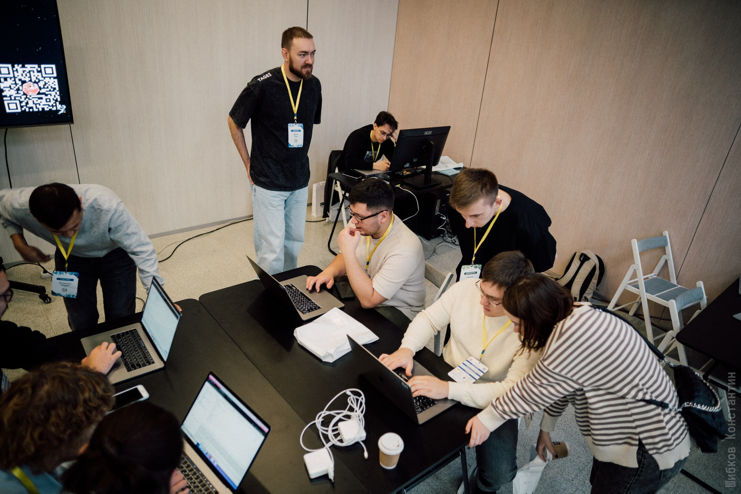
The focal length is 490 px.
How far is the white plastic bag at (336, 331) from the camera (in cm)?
221.2
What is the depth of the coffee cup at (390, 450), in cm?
161.0
